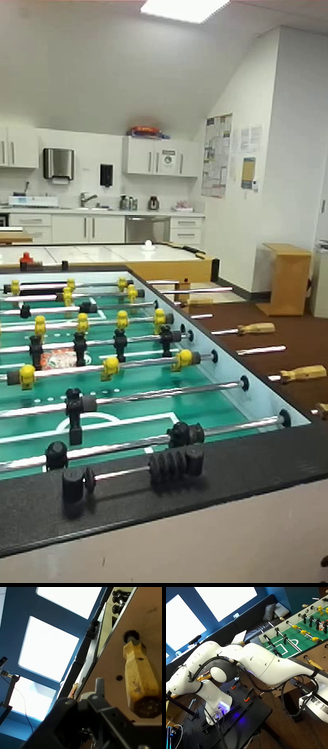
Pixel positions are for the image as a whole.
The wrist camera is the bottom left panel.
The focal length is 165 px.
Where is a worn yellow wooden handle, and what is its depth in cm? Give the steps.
Position in the image: (142, 681)
Edge pixels: (126, 686), (157, 672)
Apparent size = sqrt((157 - 126)^2 + (686 - 672)^2) = 34 px
Physical size ≈ 3.4 cm
Distance = focal length * physical size / apparent size = 165 * 3.4 / 34 = 16.5 cm
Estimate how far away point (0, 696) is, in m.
5.399
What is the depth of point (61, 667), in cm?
479.8
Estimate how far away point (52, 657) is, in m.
4.653
